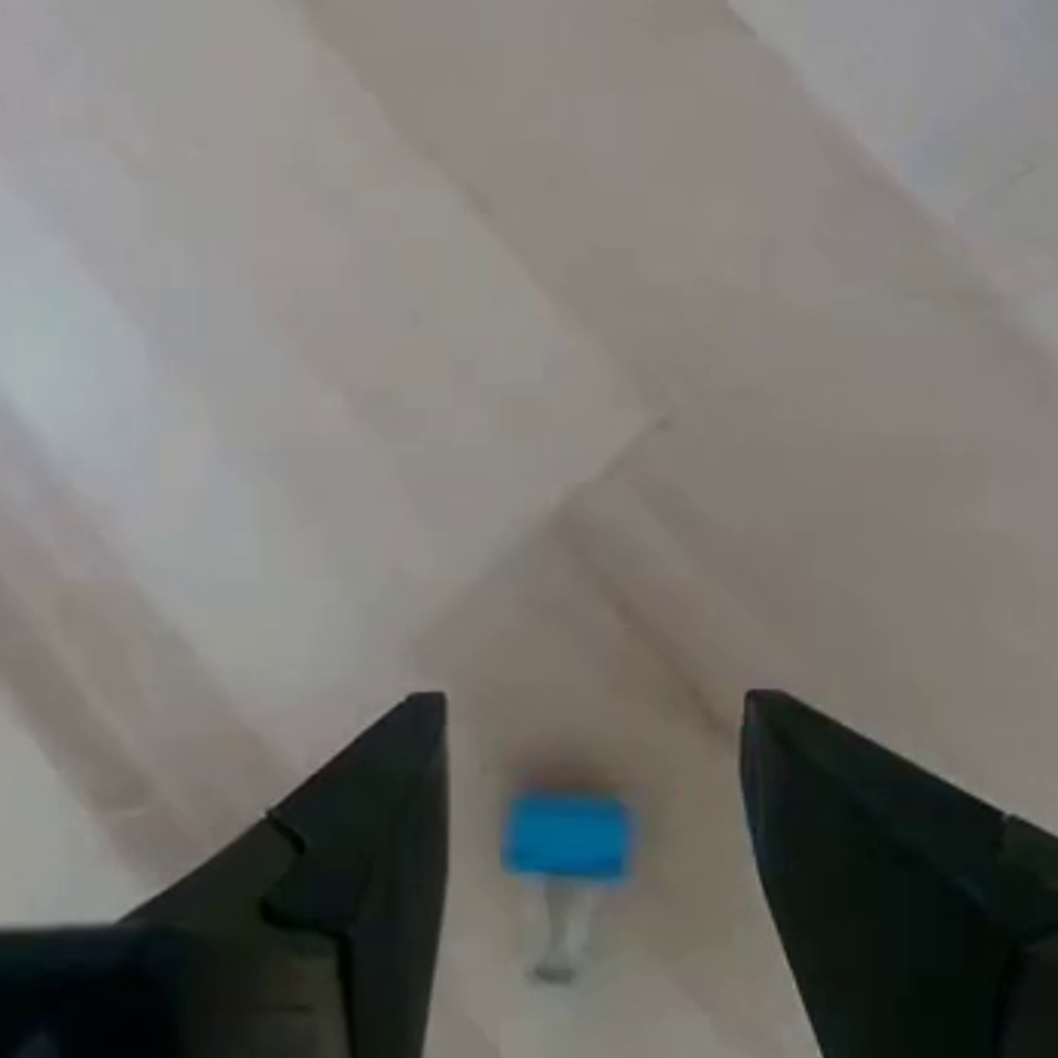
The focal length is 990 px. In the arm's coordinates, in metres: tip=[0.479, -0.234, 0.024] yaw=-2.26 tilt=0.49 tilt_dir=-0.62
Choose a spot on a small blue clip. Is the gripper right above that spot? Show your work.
Small blue clip: at (565, 839)
Where the gripper would land: (592, 720)
Error right in the image ≈ -0.004 m
Error up in the image ≈ -0.015 m
Image right, in the arm's axes = (cos(yaw), sin(yaw)) = (cos(-2.26), sin(-2.26)) = (-0.636, -0.772)
Image up, in the arm's axes = (-sin(yaw), cos(yaw)) = (0.772, -0.636)
Move = error right × image right + error up × image up = -0.004 × (-0.636, -0.772) + (-0.015) × (0.772, -0.636) = (-0.009, 0.013) m
Target = tip + move = (0.479, -0.234) + (-0.009, 0.013) = (0.470, -0.221) m
Distance to move = √((-0.009)² + 0.013²) = 0.016 m
Lined up (within 0.02 m)? 0.016 < 0.02, so yes
